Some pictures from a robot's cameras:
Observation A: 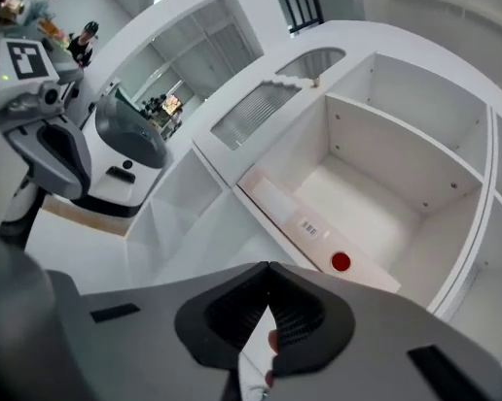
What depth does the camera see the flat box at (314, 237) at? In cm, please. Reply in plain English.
Roughly 18.7 cm.
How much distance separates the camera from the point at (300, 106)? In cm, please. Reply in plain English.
I'd estimate 27.2 cm.
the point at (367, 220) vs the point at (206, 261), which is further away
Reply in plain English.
The point at (206, 261), it's more distant.
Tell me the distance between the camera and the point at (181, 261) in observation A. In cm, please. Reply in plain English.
Close to 36.1 cm.
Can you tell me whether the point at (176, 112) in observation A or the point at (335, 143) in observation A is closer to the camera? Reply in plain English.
The point at (335, 143) in observation A, it seems.
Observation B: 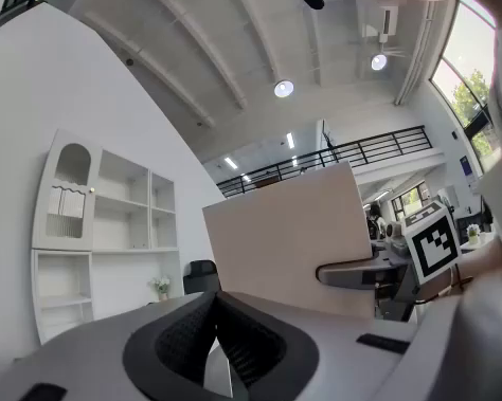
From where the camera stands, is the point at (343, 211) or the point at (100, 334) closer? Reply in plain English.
That's the point at (100, 334).
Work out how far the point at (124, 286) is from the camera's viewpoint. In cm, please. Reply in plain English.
I'd estimate 77.2 cm.
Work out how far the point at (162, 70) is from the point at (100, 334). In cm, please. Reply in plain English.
My estimate is 543.8 cm.
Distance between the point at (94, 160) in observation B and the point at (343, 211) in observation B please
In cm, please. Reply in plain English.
About 107.1 cm, straight-line.
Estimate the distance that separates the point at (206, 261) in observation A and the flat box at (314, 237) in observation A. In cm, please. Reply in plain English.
About 36.3 cm.
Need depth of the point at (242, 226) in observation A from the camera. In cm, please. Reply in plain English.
Depth: 41.8 cm.
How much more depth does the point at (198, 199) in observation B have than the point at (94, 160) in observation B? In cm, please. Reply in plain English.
The gap is 141.3 cm.
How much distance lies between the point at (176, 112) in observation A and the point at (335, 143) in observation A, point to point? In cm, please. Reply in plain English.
They're about 658.8 cm apart.
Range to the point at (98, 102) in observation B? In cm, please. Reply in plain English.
I'd say 83.1 cm.
